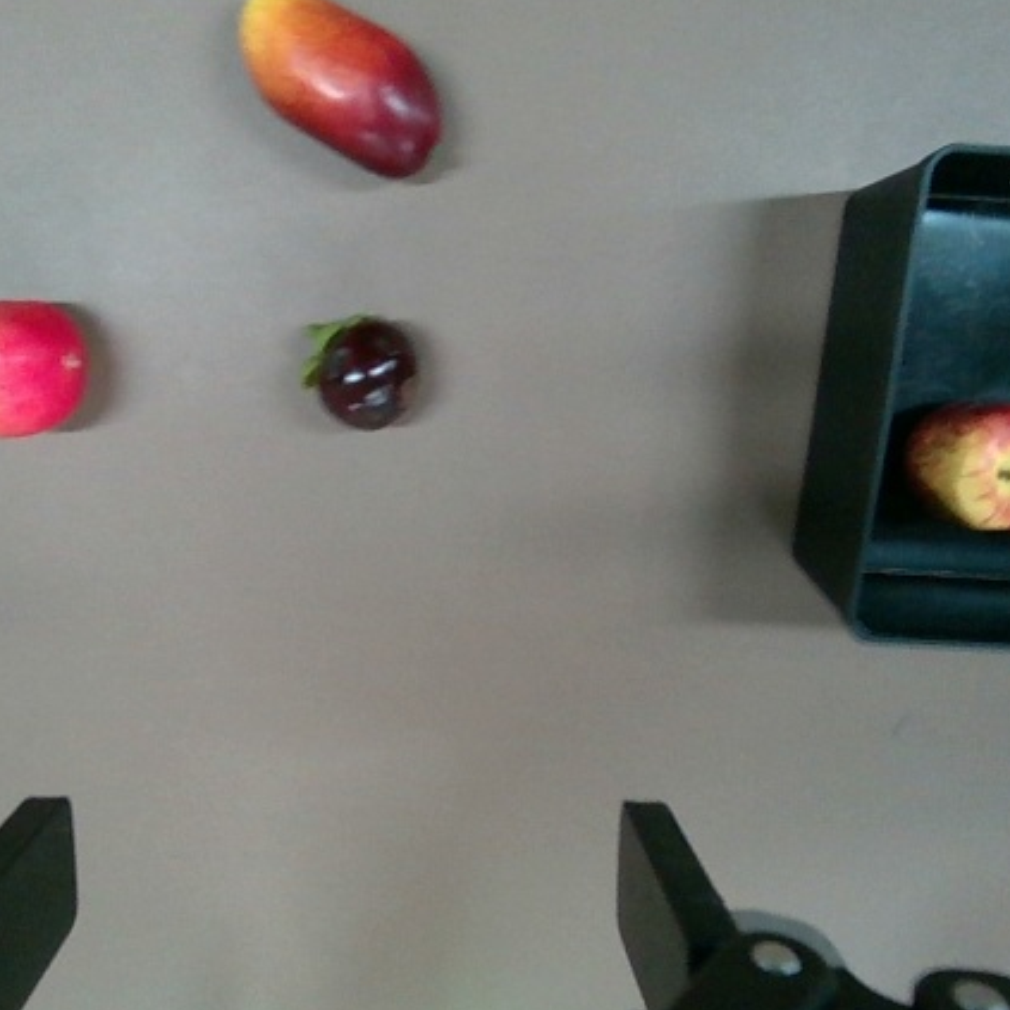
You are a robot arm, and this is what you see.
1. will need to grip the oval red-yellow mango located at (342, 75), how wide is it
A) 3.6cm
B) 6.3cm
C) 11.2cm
B) 6.3cm
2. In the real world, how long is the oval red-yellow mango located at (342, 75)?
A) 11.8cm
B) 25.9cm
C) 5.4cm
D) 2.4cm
A) 11.8cm
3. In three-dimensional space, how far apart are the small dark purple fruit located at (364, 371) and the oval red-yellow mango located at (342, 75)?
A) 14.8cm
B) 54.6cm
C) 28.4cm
A) 14.8cm
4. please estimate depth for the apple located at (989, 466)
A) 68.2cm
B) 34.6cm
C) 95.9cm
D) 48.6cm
D) 48.6cm
